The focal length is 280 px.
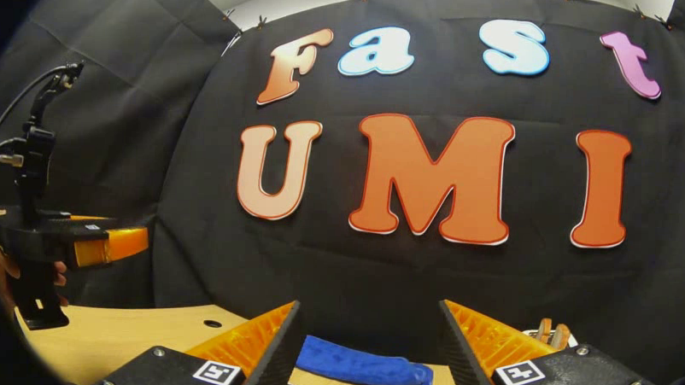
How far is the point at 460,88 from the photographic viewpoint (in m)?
0.461

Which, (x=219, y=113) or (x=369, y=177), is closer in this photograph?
(x=369, y=177)

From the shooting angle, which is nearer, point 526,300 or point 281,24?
point 526,300

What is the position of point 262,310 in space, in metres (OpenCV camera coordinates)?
(-0.199, 0.321, 0.583)

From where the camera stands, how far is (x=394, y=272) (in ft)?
1.550

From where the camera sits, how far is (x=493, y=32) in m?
0.445

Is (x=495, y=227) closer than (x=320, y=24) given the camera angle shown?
Yes

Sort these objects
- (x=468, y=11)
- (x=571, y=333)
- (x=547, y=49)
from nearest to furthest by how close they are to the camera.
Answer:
(x=571, y=333) → (x=547, y=49) → (x=468, y=11)

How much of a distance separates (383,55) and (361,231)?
45.1cm

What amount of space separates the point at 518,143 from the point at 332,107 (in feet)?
1.299

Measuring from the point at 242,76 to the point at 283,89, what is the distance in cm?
22.6

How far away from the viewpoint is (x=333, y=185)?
54.2 centimetres

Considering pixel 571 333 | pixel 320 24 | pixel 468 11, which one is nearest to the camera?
pixel 571 333

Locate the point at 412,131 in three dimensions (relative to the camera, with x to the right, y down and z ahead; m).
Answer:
(0.130, -0.132, 0.489)

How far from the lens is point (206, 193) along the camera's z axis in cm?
70.3

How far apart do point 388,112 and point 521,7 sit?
515 mm

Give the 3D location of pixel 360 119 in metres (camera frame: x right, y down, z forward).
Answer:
(0.034, -0.170, 0.545)

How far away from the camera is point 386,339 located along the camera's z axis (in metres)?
0.465

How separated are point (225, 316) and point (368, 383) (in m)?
0.425

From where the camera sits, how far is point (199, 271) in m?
0.680

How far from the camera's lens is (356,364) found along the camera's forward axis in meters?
0.389

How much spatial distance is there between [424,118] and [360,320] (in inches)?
18.41

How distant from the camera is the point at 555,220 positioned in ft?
1.144
